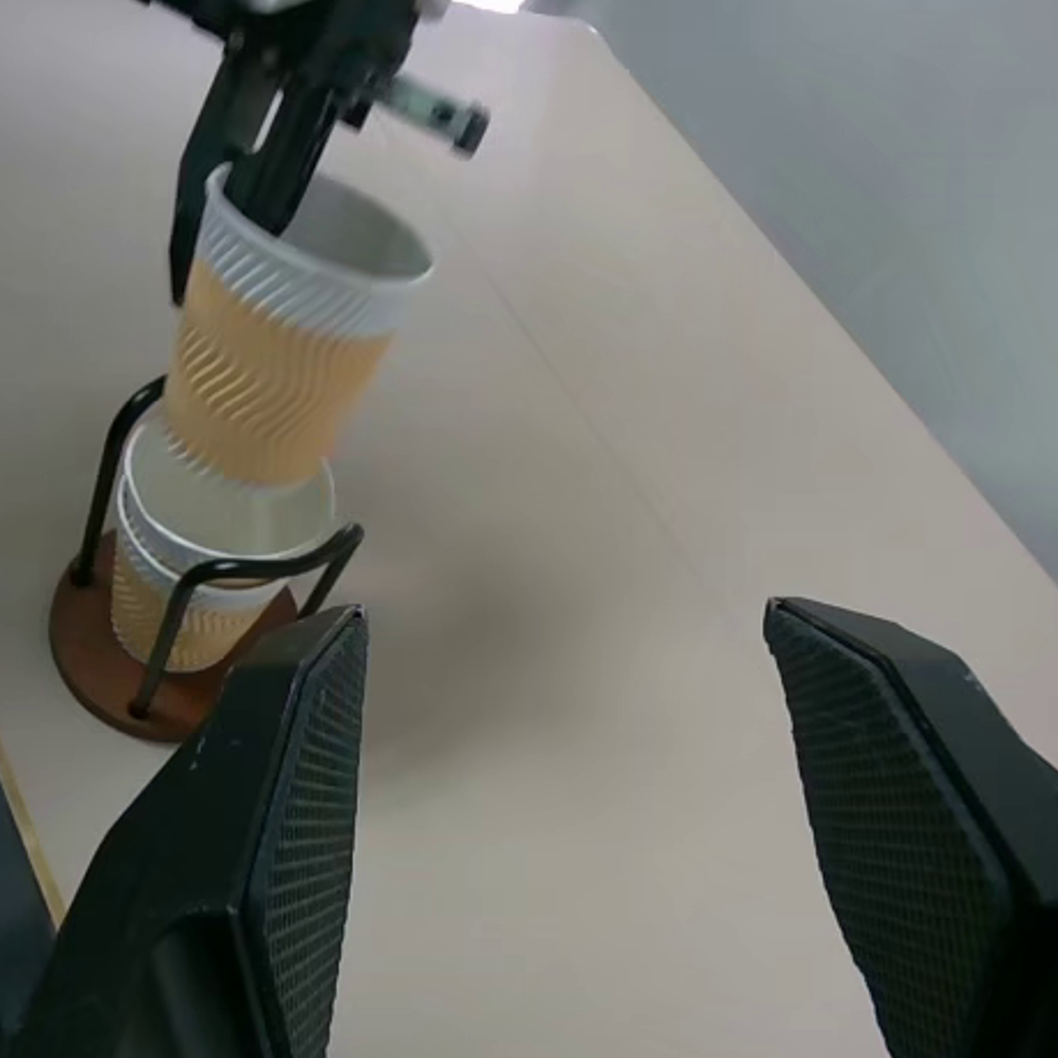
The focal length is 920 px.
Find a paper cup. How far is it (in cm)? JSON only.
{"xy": [289, 321], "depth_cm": 25.0}
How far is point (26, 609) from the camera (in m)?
0.374
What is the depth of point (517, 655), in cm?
46.8
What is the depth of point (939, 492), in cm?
78.1
